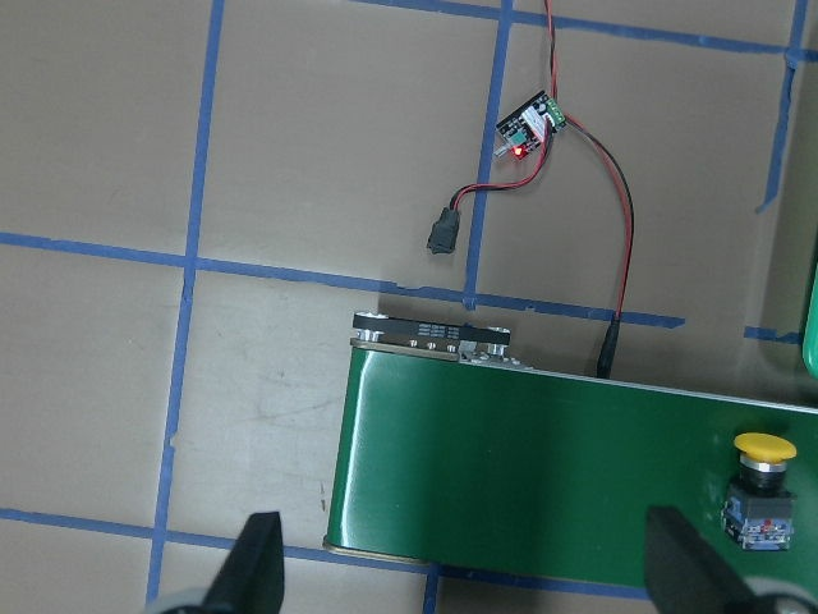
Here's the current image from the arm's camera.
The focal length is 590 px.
### For the yellow button, what's the left/right correction for the gripper? Give it in centimetres. Positive means right.
+24.0

### How far must the end effector move forward until its tips are level with the yellow button? Give it in centimetres.
26.2

